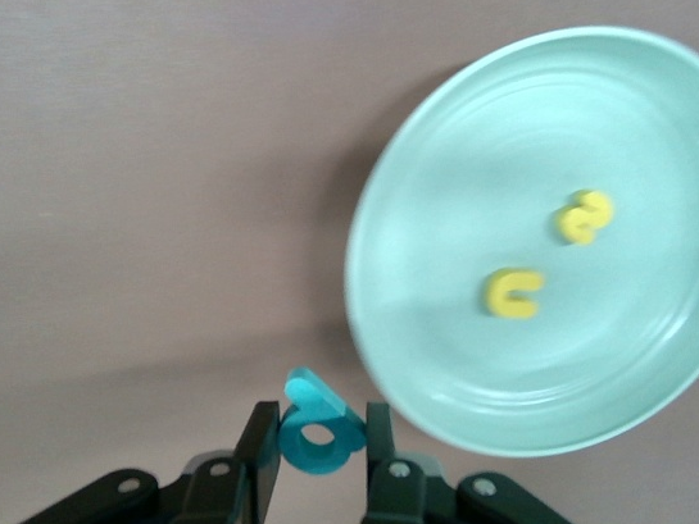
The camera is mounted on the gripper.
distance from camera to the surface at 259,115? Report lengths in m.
Approximately 0.210m.
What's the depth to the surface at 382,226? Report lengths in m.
0.214m from the camera.
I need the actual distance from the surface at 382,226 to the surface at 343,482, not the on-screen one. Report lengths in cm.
They're about 14.9cm apart.
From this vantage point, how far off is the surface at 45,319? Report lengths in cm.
The surface at 45,319 sits about 22.6cm away.
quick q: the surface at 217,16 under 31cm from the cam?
Yes
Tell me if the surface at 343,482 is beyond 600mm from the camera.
No
